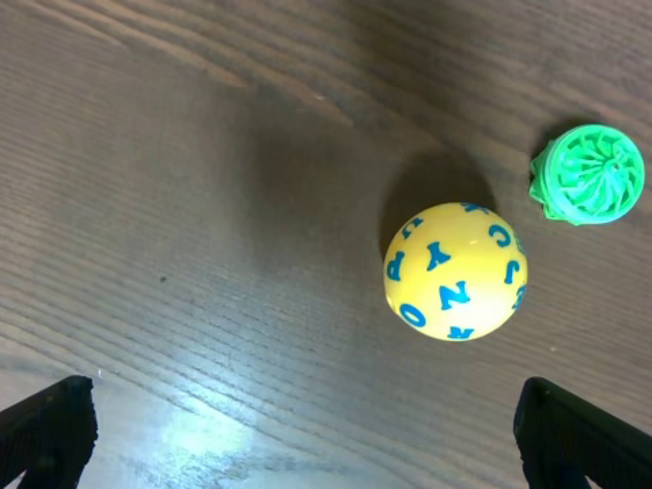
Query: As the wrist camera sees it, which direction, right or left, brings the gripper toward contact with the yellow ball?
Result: right
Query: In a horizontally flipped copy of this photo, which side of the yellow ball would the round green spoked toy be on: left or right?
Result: left
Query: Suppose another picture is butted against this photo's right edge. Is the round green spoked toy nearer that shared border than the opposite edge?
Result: yes
